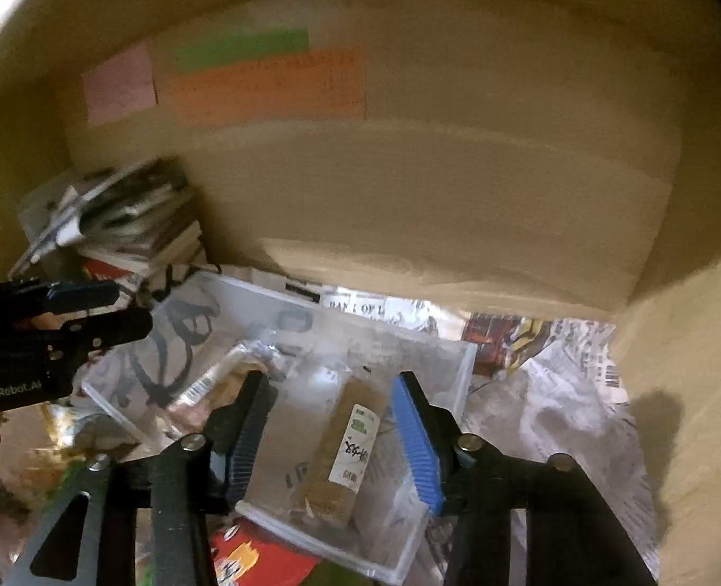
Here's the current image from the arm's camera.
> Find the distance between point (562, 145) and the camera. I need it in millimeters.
It's roughly 223 millimeters from the lens.
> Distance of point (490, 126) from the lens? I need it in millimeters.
235 millimeters from the camera.
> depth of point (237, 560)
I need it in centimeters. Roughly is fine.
Somewhere near 11 centimeters.
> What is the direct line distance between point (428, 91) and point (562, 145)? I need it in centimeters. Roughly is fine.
Around 13 centimeters, point to point.
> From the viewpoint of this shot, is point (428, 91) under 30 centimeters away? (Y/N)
Y
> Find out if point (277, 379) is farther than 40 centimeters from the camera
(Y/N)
N
